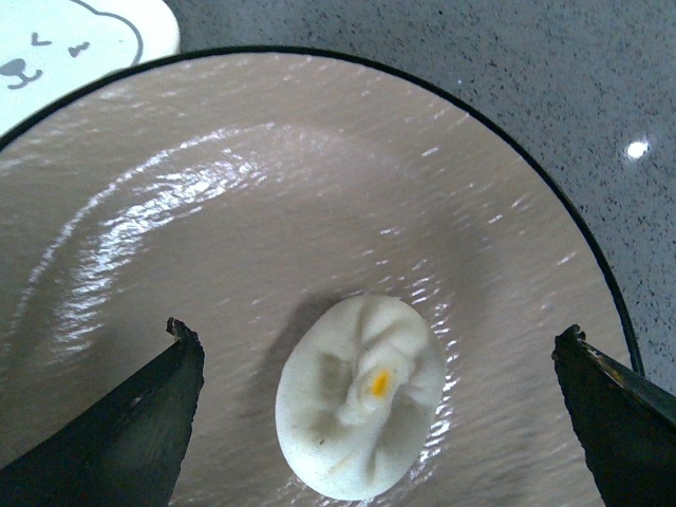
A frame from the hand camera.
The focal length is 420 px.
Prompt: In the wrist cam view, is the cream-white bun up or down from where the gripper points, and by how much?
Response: 2.0 centimeters down

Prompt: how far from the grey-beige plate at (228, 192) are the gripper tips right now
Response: 8.4 centimeters

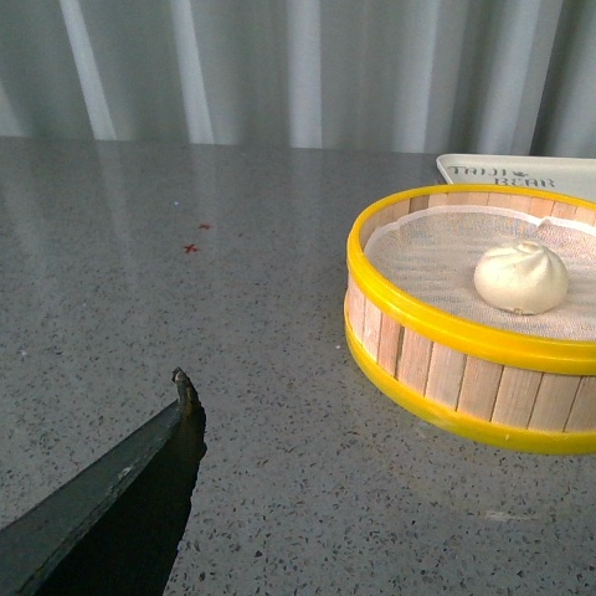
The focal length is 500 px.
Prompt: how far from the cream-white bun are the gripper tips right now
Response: 22.2 centimeters

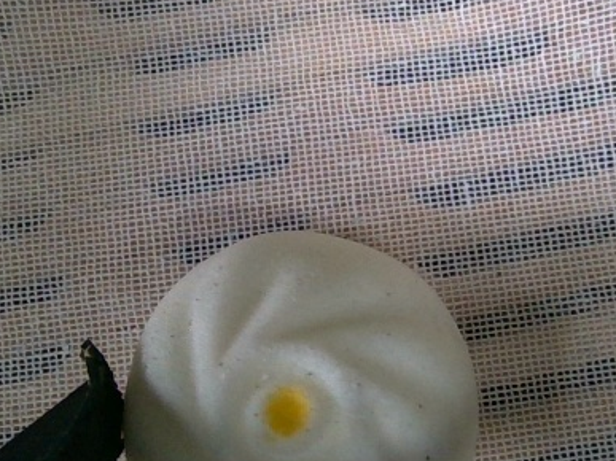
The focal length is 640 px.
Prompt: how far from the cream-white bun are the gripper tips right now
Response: 2.1 centimeters

